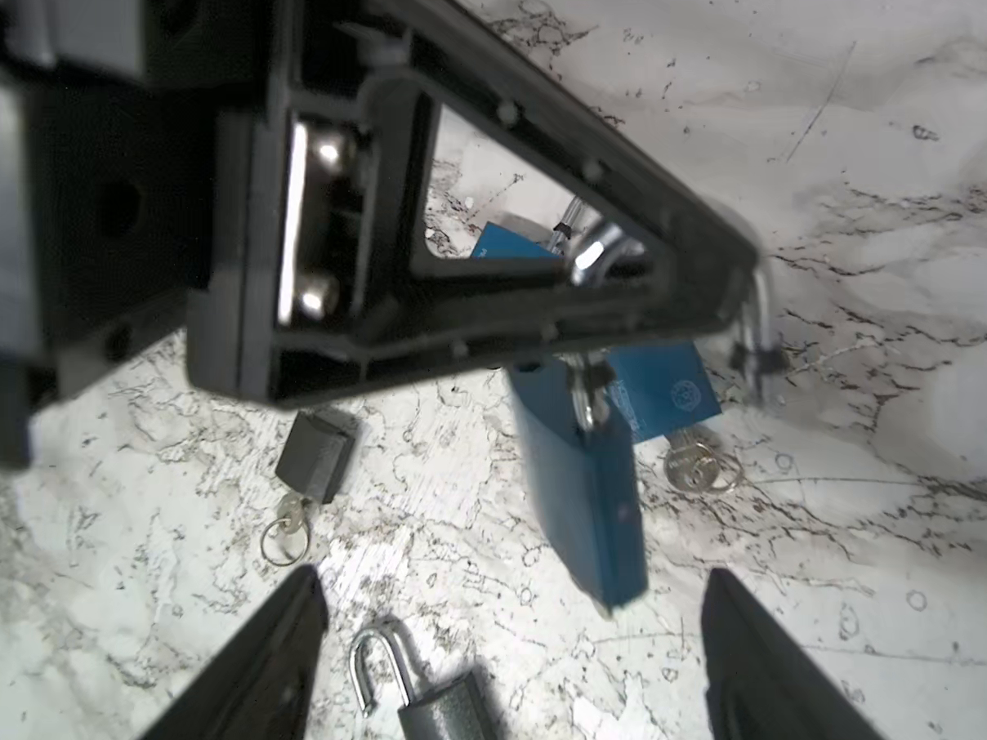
Operator: What's the approach-axis offset to the black padlock from the fingertips? Roughly is fine. Answer in a sentence.
Robot: The black padlock lies ahead of the gripper tips, along the gripper axis, by 5 cm.
Operator: tell me up or down in the wrist image to point at the black padlock
Answer in a sentence.
Robot: For pointing at the black padlock, the required shift in the wrist image is down.
Operator: To get my fingers lined up with the black padlock, which way and how far do I move sideways? Roughly is fine. Answer in a sentence.
Robot: The lateral move that lines the hand up with the black padlock is 2 cm left.
